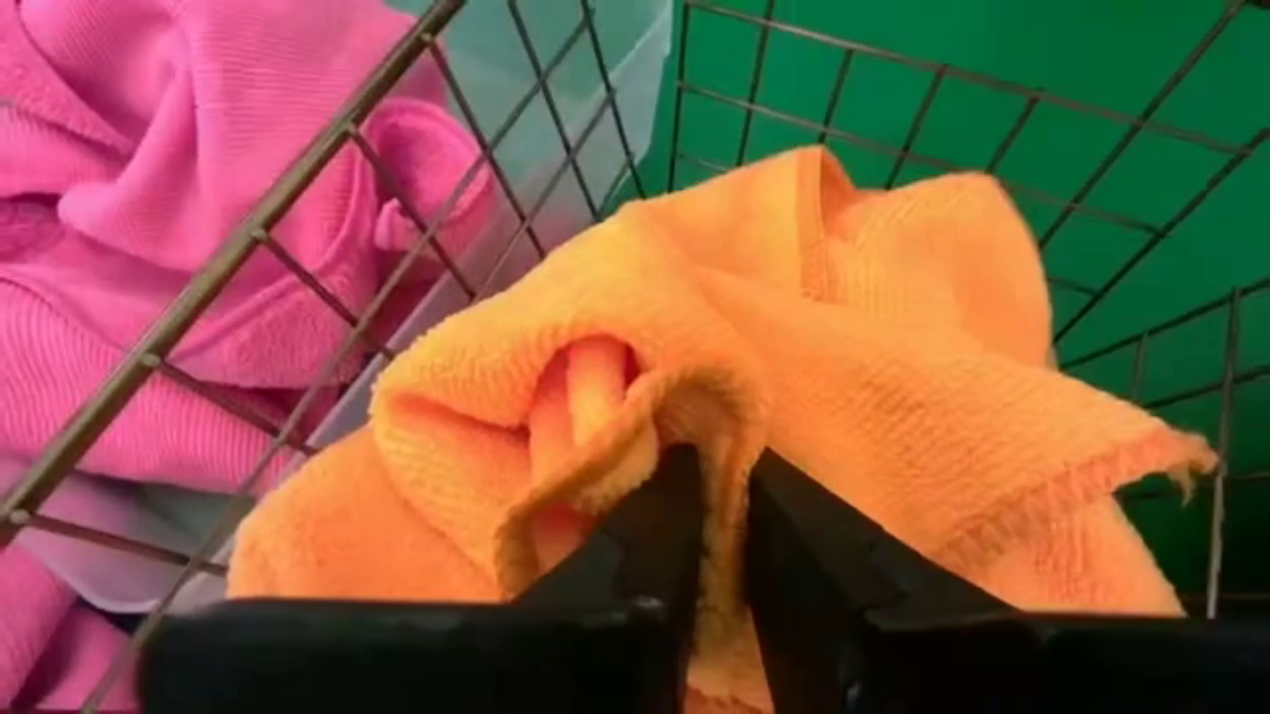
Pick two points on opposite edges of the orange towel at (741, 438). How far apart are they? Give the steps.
Real span ~ 13.2 cm
Endpoints: (234, 557), (1048, 367)
Span in pixels = sqrt((1048 - 234)**2 + (557 - 367)**2) = 836 px
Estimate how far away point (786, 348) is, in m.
0.115
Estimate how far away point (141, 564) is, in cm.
17.5
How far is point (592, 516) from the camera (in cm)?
9.4
